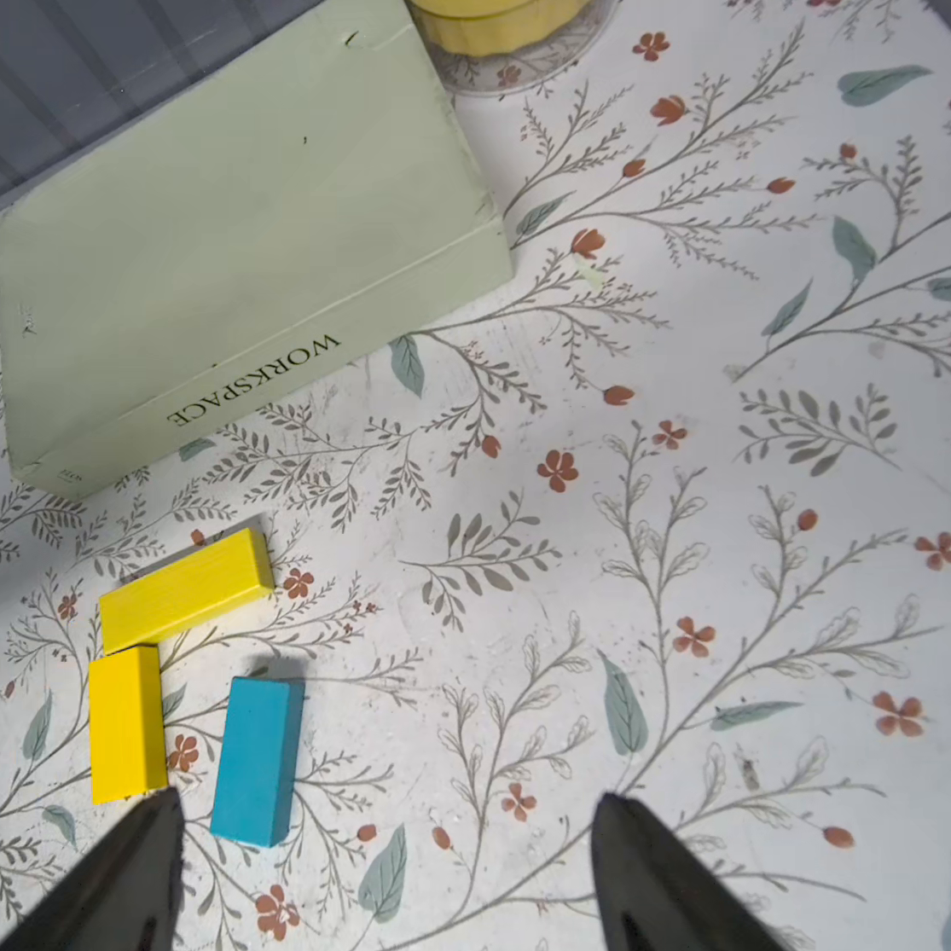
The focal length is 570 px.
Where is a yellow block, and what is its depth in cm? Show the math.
Pixel: (223, 577)
Edge pixels: (102, 631), (268, 556)
Size in the image = √((268 − 102)² + (631 − 556)²) = 182 px
Physical size ≈ 9.3 cm
Depth = focal length × physical size ÷ size in the image = 570 × 9.3 ÷ 182 = 29.1 cm
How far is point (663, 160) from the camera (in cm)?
27.0
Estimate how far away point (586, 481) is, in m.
0.243
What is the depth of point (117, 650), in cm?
27.9
